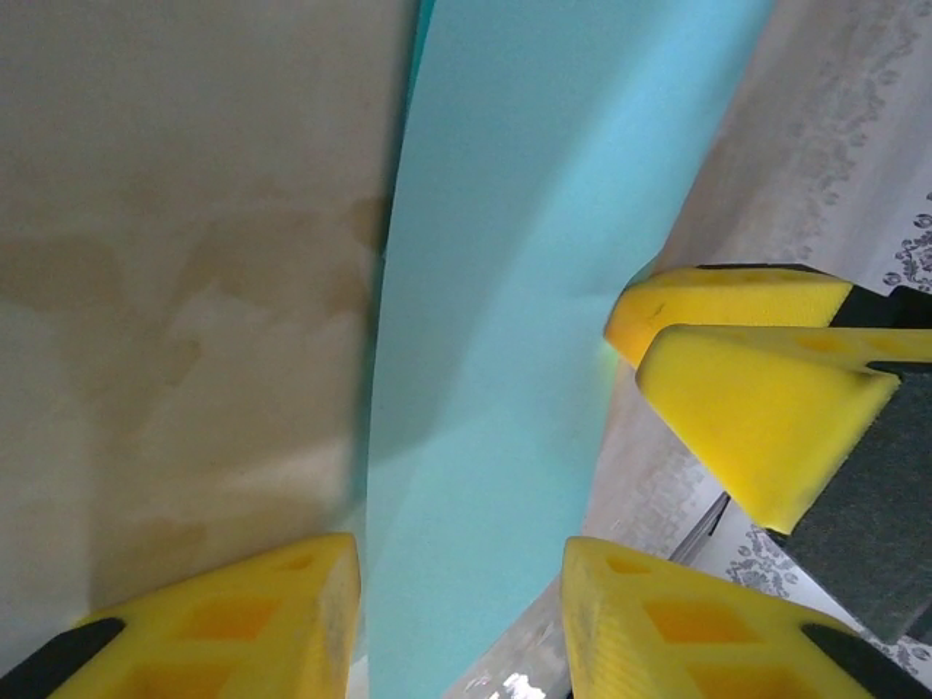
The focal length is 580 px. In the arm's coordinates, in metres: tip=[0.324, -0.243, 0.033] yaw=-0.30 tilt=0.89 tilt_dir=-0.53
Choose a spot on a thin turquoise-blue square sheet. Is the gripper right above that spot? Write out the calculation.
Thin turquoise-blue square sheet: at (564, 117)
Where the gripper would land: (385, 507)
Gap right in the picture ≈ 0.045 m
Gap up in the picture ≈ 0.059 m
Picture right, in the arm's axes = (cos(yaw), sin(yaw)) = (cos(-0.30), sin(-0.30)) = (0.955, -0.296)
Picture up, in the arm's axes = (-sin(yaw), cos(yaw)) = (0.296, 0.955)
Move = gap right * picture right + gap up * picture up = 0.045 * (0.955, -0.296) + 0.059 * (0.296, 0.955) = (0.060, 0.043) m
New position = tip + move = (0.324, -0.243) + (0.060, 0.043) = (0.384, -0.200) m
Distance to move = sqrt(0.060^2 + 0.043^2) = 0.074 m
Lined up (within 0.02 m)? 0.074 >= 0.02, so no
